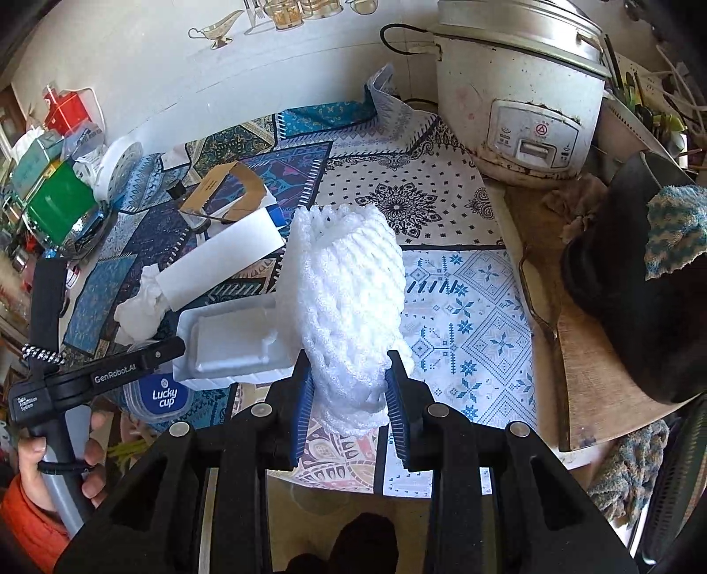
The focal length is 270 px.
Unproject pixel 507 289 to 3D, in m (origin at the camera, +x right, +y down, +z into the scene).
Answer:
(0.149, -0.003, 0.221)

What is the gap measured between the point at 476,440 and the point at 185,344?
0.24 metres

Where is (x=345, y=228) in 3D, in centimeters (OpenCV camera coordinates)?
(0.0, -3.1, 13.0)

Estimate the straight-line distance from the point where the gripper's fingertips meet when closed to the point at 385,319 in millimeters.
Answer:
31

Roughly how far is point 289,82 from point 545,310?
54.1 cm

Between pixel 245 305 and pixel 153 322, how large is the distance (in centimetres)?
13.3

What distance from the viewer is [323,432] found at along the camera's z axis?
189 mm

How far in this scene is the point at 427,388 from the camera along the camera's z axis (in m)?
0.09

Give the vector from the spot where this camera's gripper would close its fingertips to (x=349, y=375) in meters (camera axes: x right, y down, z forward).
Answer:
(0.000, -0.003, -0.022)

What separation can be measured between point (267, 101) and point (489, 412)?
600 mm

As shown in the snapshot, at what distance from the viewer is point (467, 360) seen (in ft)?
0.65

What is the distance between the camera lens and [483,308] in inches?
8.54

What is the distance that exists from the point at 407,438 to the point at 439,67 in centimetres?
38.9

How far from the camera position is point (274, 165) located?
421 mm

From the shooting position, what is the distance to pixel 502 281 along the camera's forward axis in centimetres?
22.6

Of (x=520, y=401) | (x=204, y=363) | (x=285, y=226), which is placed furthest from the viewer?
(x=285, y=226)

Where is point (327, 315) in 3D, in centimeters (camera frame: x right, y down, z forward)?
(-0.7, 0.9, 10.8)

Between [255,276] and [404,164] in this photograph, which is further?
[404,164]

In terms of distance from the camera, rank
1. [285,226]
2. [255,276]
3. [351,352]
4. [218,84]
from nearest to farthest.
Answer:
1. [351,352]
2. [255,276]
3. [285,226]
4. [218,84]

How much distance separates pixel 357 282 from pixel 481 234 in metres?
0.21

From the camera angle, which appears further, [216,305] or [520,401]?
[216,305]

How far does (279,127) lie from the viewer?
0.46 metres

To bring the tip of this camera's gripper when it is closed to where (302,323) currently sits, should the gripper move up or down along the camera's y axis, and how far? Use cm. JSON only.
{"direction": "up", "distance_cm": 2.4}

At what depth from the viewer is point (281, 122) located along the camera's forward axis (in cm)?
45.8

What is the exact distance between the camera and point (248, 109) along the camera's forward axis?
447mm

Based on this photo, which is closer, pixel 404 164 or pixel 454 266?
pixel 454 266

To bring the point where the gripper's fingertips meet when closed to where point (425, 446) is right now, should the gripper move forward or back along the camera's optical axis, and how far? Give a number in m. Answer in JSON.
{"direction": "back", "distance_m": 0.063}
